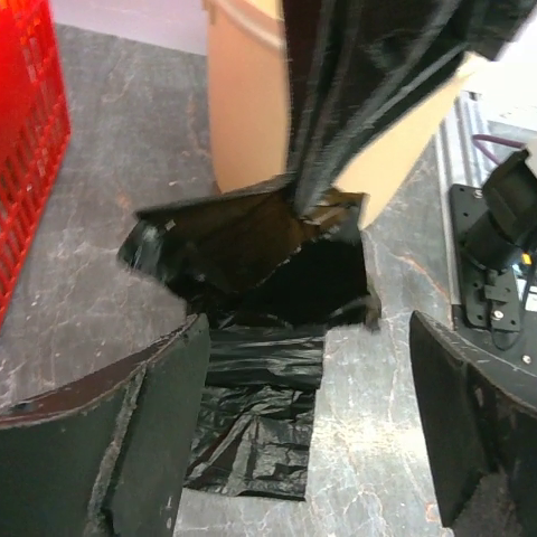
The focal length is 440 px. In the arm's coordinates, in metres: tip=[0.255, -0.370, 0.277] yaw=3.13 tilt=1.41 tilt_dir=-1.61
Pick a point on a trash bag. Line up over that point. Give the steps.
Trash bag: pixel (274, 279)
Spot straight below the gripper: (262, 450)
Offset right in the image ≈ -0.012 m, ignoring height (the point only appears right of the landing spot because of the viewpoint)
Offset up in the image ≈ 0.021 m
Image right, in the arm's axes = (cos(yaw), sin(yaw)) = (cos(3.13), sin(3.13)) = (-1.000, 0.012)
Image up, in the arm's axes = (-sin(yaw), cos(yaw)) = (-0.012, -1.000)
Move = offset right × image right + offset up × image up = -0.012 × (-1.000, 0.012) + 0.021 × (-0.012, -1.000) = (0.012, -0.021) m
Target = tip + move = (0.255, -0.370) + (0.012, -0.021) = (0.267, -0.391) m
Distance to move = √(0.012² + (-0.021)²) = 0.024 m
Lined up to begin with (within 0.02 m)? 0.024 ≥ 0.02, so no
